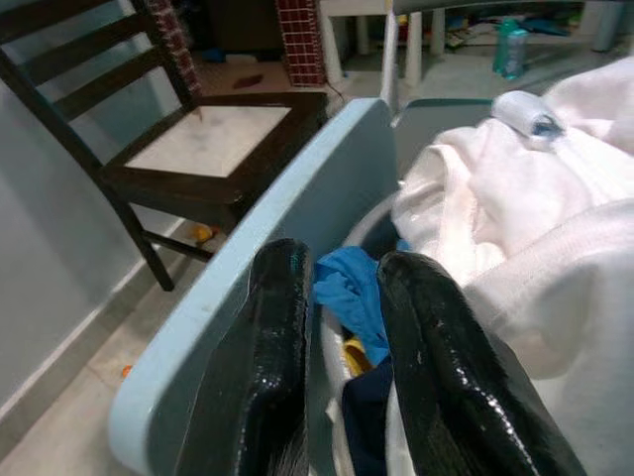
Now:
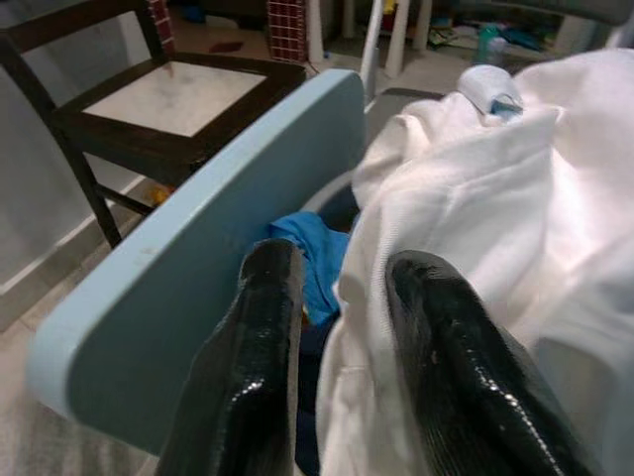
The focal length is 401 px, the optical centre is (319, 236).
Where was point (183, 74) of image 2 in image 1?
[212, 117]
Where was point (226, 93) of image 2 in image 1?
[254, 129]
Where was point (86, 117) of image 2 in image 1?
[129, 171]
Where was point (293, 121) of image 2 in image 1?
[326, 159]
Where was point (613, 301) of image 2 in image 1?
out of view
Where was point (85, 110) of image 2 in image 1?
[127, 164]
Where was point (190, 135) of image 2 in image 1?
[226, 175]
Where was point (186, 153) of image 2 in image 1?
[224, 193]
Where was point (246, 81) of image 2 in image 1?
[272, 115]
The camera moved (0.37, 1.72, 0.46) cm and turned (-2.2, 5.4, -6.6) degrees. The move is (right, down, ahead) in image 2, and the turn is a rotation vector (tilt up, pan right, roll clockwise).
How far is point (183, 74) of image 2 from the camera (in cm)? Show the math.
Same point in image 1: (212, 117)
Lens distortion: small
Without the rotation = (212, 117) rotated by (2.2, -5.4, 6.6) degrees = (185, 82)
Parallax in y = 82 - 74 = 8 px, too small to triangulate
Depth by eye ~ 94.6 cm
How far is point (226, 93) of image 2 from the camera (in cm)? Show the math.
Same point in image 1: (254, 129)
Lens distortion: small
Without the rotation = (254, 129) rotated by (2.2, -5.4, 6.6) degrees = (228, 101)
Parallax in y = 101 - 93 = 8 px, too small to triangulate
Depth by eye ~ 86.8 cm
